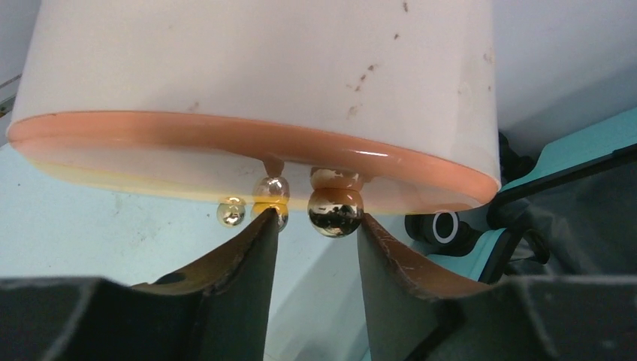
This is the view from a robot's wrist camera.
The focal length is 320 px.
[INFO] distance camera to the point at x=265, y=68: 0.086 meters
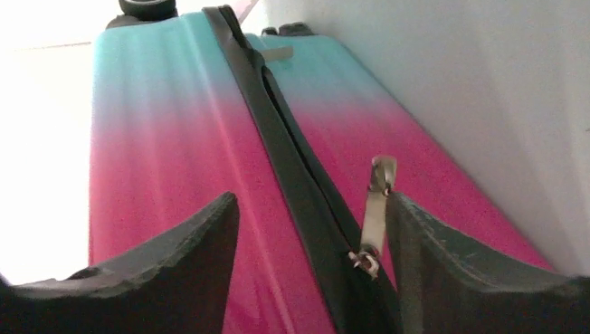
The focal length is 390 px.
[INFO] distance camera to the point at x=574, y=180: 0.185 meters
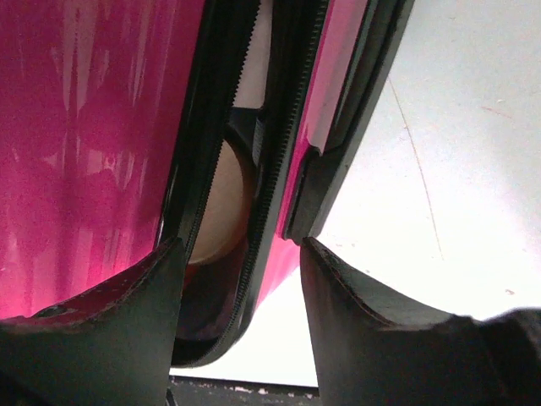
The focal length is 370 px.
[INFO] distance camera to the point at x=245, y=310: 0.168 meters
